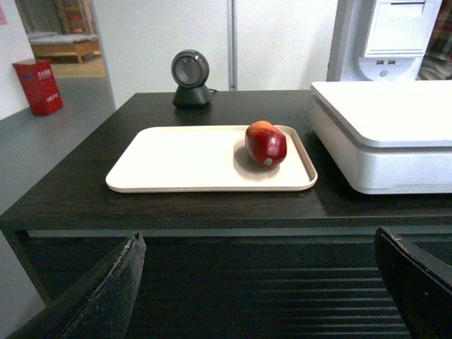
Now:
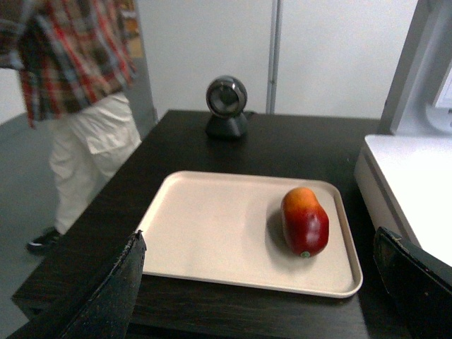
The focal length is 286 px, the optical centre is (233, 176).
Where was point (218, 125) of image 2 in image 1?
[184, 95]
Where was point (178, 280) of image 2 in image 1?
[157, 194]
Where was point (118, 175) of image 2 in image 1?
[91, 136]
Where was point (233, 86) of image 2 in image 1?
[196, 57]
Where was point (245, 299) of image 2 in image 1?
[219, 200]
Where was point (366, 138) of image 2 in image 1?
[312, 82]
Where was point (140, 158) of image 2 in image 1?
[111, 125]
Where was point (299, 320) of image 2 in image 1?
[266, 208]
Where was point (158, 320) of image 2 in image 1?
[141, 220]
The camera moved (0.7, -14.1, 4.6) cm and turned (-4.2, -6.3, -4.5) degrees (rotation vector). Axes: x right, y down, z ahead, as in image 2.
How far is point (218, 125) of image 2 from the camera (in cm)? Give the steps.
Match in image 1: (184, 95)
Lens distortion: small
Corrected for the turn = (184, 95) rotated by (4.2, 6.3, 4.5) degrees = (222, 70)
Parallax in y = 70 - 125 = -55 px
Pixels from centre = 70 - 176 = -106 px
Depth = (focal length * move down - pixels from centre * move ahead) / parallax = (286 * (-14.1) - (-106) * 4.6) / (-55) = (-4032.6 - (-487.6)) / (-55) = -3545 / (-55) = 64.5 cm
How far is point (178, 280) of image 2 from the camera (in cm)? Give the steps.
Match in image 1: (157, 194)
Lens distortion: small
Corrected for the turn = (157, 194) rotated by (4.2, 6.3, 4.5) degrees = (190, 168)
Parallax in y = 168 - 280 = -112 px
Pixels from centre = 168 - 176 = -8 px
Depth = (focal length * move down - pixels from centre * move ahead) / parallax = (286 * (-14.1) - (-8) * 4.6) / (-112) = (-4032.6 - (-36.8)) / (-112) = -3995.8 / (-112) = 35.7 cm
